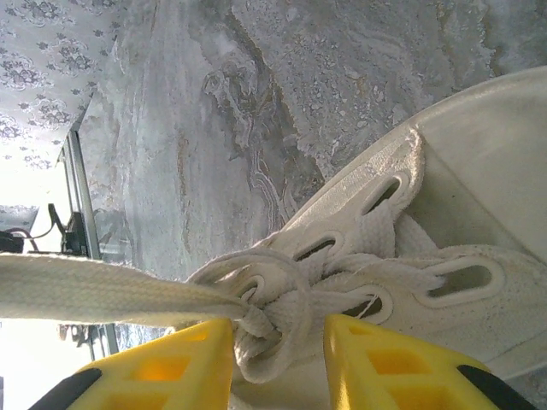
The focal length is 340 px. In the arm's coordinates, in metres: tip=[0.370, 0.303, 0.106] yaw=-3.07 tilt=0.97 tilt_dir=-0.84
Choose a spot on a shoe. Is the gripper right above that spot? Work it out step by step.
Shoe: pixel (377, 249)
Going straight down, the gripper lands at: (307, 328)
Error right in the image ≈ 0.017 m
Error up in the image ≈ 0.024 m
Image right, in the arm's axes = (cos(yaw), sin(yaw)) = (cos(-3.07), sin(-3.07)) = (-0.997, -0.072)
Image up, in the arm's axes = (-sin(yaw), cos(yaw)) = (0.072, -0.997)
Move = error right × image right + error up × image up = 0.017 × (-0.997, -0.072) + 0.024 × (0.072, -0.997) = (-0.015, -0.025) m
Goal = tip + move = (0.370, 0.303) + (-0.015, -0.025) = (0.355, 0.278) m
Length of the move = √((-0.015)² + (-0.025)²) = 0.029 m
Lined up (within 0.02 m)? 0.029 ≥ 0.02, so no
